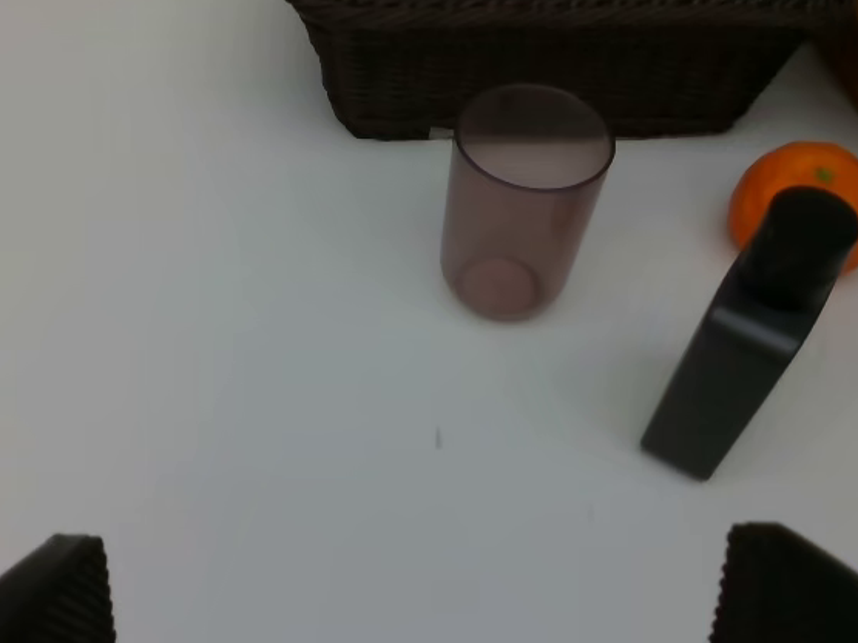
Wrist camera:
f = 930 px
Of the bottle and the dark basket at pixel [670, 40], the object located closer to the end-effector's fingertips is the bottle.
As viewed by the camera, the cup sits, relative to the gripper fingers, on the right.
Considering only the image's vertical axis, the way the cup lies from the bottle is up.
